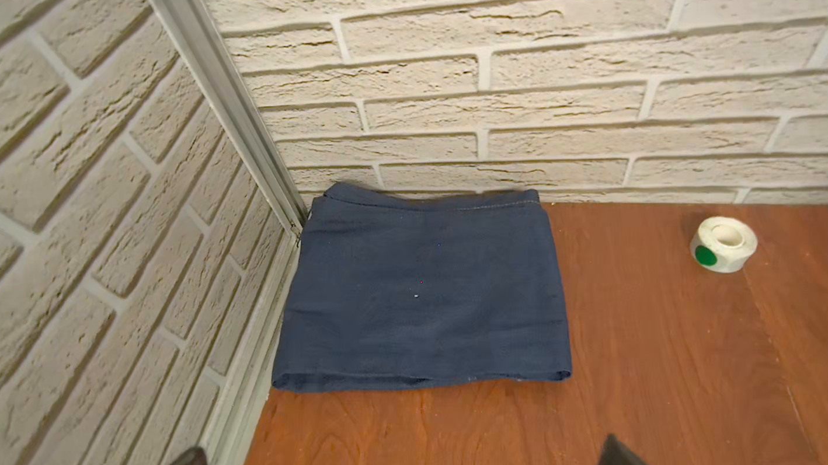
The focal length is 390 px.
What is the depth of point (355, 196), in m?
0.54
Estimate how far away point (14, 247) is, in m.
0.28
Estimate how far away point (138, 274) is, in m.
0.38
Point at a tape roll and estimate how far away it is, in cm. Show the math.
Pixel: (725, 243)
Edges: (710, 270), (737, 220)
Span in the image = sqrt((737 - 710)**2 + (270 - 220)**2) = 57 px
Real span ~ 6.1 cm
Distance from the camera = focal length * real span / span in the image = 390 * 6.1 / 57 = 41.7 cm
